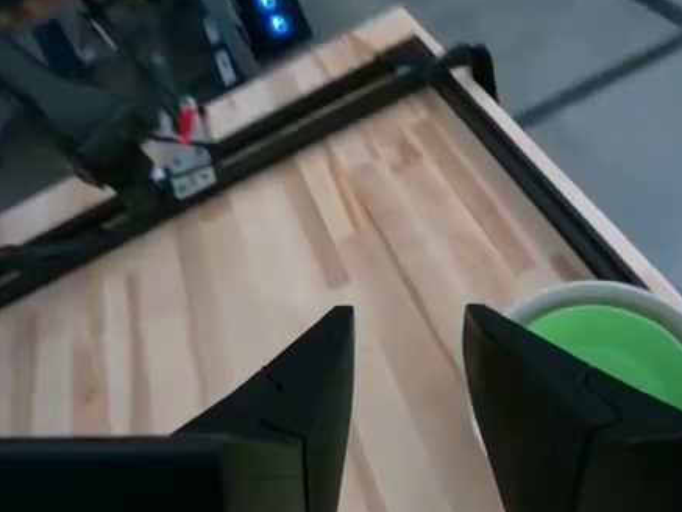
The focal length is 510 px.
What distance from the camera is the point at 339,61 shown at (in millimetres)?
692

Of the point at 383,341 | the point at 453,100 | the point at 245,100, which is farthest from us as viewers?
the point at 245,100

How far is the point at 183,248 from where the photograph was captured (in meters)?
0.598

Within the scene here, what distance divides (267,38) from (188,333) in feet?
6.575

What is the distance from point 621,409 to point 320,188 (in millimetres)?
527

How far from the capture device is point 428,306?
1.463ft

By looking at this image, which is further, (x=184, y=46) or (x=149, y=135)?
(x=184, y=46)

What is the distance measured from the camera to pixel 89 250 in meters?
0.635

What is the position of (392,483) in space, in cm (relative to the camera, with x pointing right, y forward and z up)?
(3.9, 37.7, -16.9)

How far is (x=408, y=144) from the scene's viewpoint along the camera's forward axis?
22.30 inches

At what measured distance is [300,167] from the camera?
0.606 metres

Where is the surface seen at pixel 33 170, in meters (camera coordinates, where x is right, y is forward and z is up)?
(-1.500, 2.561, 0.417)

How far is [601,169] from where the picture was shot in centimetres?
145.4

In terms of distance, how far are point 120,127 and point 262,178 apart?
0.531 ft

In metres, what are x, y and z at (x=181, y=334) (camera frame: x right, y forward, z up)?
(-0.160, 0.527, -0.080)

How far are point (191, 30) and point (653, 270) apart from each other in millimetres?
2618

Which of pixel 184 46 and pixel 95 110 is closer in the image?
pixel 95 110

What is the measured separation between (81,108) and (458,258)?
0.405 m

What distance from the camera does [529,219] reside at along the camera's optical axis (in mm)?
458

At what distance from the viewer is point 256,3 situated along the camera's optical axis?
2.154 m

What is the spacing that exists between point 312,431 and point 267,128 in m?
0.614

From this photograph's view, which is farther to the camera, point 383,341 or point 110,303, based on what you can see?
point 110,303

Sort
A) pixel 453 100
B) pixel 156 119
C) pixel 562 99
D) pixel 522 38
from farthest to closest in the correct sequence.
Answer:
pixel 522 38 > pixel 562 99 > pixel 156 119 > pixel 453 100
